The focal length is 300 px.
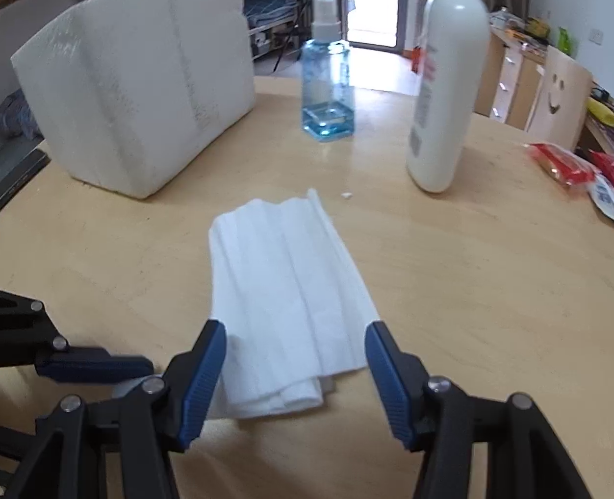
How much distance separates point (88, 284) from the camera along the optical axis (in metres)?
0.16

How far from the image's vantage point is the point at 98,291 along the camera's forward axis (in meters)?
0.16

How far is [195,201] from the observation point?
0.21 meters

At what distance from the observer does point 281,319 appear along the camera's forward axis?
130 mm

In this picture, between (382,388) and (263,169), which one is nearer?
(382,388)

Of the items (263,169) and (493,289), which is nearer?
(493,289)

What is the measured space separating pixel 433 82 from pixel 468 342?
5.81 inches

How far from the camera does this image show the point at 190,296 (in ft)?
0.52

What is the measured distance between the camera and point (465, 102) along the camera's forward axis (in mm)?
145

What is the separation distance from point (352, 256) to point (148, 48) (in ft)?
0.63

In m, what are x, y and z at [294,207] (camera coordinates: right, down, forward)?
(-0.007, -0.026, 0.186)

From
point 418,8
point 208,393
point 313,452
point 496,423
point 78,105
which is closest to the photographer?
point 496,423

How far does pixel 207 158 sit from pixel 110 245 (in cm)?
11.1

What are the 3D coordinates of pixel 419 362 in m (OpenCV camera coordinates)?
(0.037, 0.037, 0.089)

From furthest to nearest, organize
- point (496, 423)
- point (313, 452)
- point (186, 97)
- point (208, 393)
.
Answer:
point (186, 97)
point (313, 452)
point (208, 393)
point (496, 423)

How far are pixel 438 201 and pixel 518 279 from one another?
8.0 centimetres

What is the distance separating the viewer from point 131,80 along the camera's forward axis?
0.482 ft

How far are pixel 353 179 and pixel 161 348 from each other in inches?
6.69

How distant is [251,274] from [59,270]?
161mm

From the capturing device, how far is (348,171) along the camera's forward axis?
22.2cm

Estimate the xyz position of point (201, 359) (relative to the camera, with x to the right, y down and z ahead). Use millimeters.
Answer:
(-34, 35, 89)

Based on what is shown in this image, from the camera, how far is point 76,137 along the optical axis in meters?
0.18

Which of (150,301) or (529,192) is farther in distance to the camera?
(529,192)
